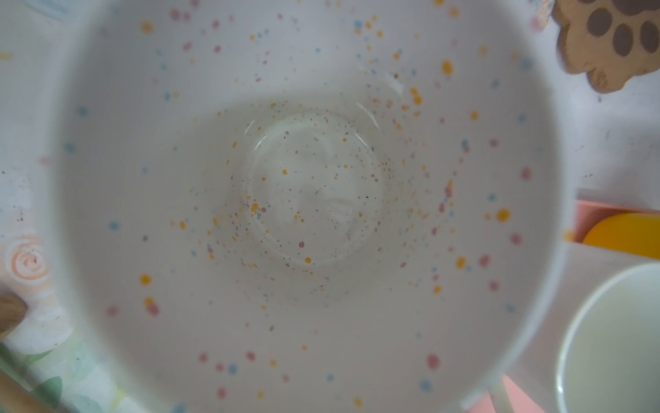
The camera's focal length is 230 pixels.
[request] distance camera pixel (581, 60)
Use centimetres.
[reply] 19.1 centimetres
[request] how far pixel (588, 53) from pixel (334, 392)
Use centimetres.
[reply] 29.9 centimetres
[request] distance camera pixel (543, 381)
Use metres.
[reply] 0.097 metres
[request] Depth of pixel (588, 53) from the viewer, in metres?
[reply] 0.191 metres
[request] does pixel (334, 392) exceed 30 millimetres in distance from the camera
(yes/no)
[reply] yes
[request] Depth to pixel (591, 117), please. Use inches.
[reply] 7.9 inches
